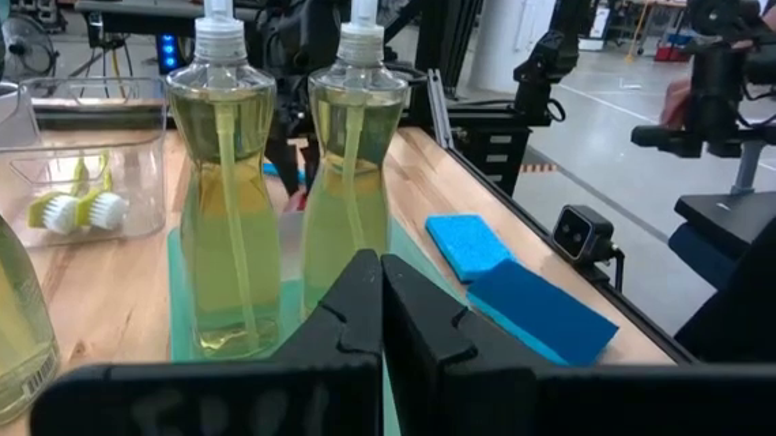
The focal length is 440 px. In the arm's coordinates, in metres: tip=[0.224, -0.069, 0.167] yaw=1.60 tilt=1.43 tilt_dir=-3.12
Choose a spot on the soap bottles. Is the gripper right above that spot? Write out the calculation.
Soap bottles: pixel (225, 179)
Spot straight below the gripper: below the image
Offset right in the image: about -0.076 m
Offset up in the image: about 0.142 m
Image right, in the arm's axes = (cos(yaw), sin(yaw)) = (cos(1.60), sin(1.60)) = (-0.029, 1.000)
Image up, in the arm's axes = (-sin(yaw), cos(yaw)) = (-1.000, -0.029)
Move = offset right * image right + offset up * image up = -0.076 * (-0.029, 1.000) + 0.142 * (-1.000, -0.029) = (-0.140, -0.080) m
New position = tip + move = (0.224, -0.069) + (-0.140, -0.080) = (0.084, -0.149) m
Length of the move = sqrt((-0.140)^2 + (-0.080)^2) = 0.161 m
Lined up (within 0.02 m)? 0.161 >= 0.02, so no
